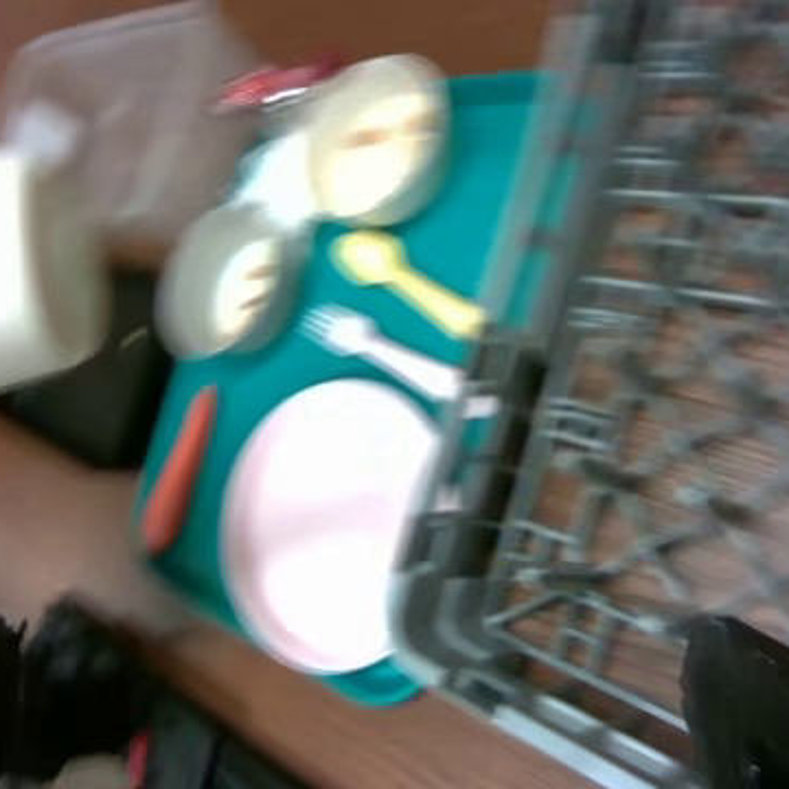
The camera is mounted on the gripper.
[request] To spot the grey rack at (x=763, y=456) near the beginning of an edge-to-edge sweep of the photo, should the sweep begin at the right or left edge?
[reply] right
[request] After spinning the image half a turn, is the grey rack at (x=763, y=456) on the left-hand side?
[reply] yes
